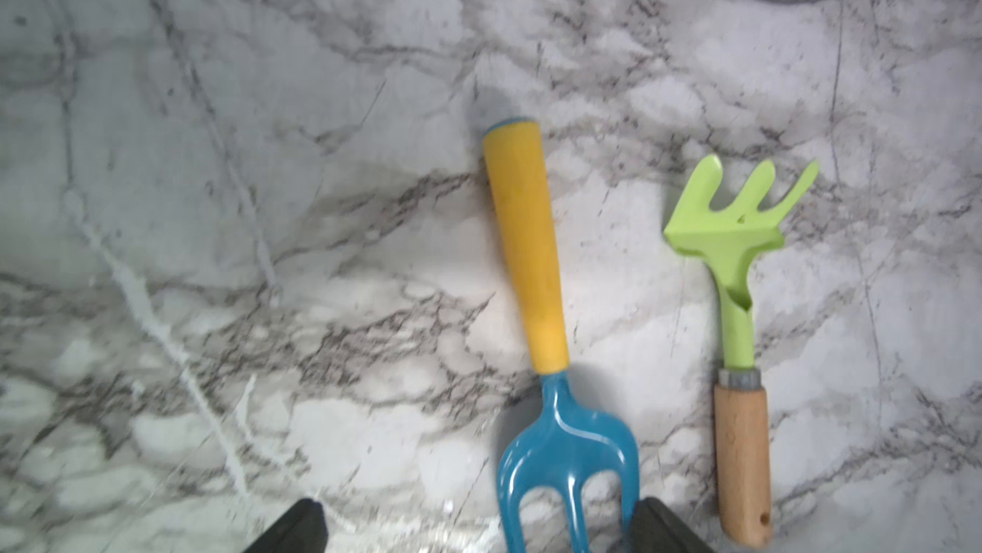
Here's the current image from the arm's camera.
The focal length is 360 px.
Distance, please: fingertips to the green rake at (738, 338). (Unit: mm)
Around 166 millimeters to the green rake at (738, 338).
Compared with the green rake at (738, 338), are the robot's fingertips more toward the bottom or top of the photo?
The robot's fingertips are nearer the bottom of the photo than the green rake at (738, 338).
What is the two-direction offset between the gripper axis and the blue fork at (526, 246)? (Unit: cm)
Move 2.3 centimeters right and 4.1 centimeters up.
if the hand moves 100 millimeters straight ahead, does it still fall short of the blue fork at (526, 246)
No.
